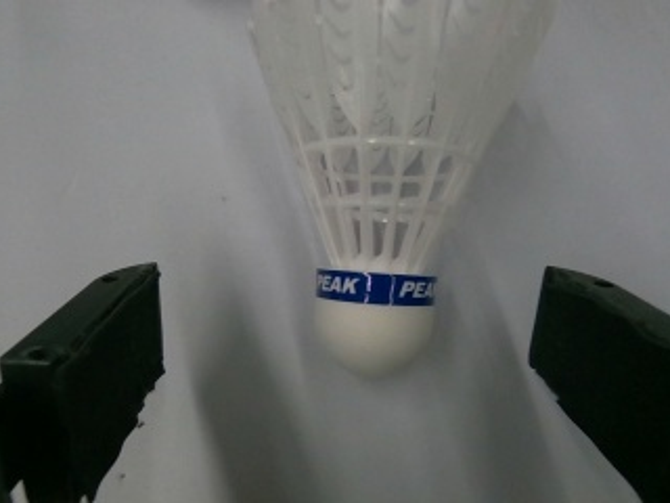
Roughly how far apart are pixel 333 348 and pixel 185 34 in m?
0.110

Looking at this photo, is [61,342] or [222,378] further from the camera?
[222,378]

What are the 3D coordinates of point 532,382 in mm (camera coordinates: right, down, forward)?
(48, 32, 114)

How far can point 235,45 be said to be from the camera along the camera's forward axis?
0.140 metres

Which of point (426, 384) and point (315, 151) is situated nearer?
point (315, 151)

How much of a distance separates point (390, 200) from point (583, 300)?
38 millimetres

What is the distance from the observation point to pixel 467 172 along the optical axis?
0.318 feet

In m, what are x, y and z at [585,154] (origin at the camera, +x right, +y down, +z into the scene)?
(0.070, -0.027, 0.132)

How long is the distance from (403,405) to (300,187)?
6.3 cm

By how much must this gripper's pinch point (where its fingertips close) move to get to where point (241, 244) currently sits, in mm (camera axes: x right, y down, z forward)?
(-26, -8, 9)

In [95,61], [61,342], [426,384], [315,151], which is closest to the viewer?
[61,342]

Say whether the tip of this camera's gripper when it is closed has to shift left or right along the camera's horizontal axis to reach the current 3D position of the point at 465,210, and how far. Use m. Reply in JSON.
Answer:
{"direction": "right", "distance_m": 0.035}

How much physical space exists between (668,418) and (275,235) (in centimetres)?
8.9

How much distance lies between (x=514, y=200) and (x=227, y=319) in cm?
8.4

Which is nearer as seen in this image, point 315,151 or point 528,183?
point 315,151

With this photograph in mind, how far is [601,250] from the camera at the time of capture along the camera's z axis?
0.125 meters

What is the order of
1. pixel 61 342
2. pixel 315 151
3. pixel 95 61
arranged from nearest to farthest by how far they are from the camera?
1. pixel 61 342
2. pixel 315 151
3. pixel 95 61

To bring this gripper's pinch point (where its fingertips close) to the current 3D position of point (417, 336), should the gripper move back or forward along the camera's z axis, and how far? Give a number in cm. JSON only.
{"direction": "back", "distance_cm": 1.7}

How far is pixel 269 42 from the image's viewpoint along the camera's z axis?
0.096m

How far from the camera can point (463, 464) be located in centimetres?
10.9

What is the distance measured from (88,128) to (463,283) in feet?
0.382

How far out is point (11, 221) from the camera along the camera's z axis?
0.401ft

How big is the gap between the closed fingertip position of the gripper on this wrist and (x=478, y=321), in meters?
0.038

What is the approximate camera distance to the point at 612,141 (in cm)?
13.4

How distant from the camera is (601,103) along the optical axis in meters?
0.137

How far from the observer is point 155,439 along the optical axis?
108 mm

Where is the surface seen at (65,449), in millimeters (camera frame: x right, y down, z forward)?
(-35, 26, 56)
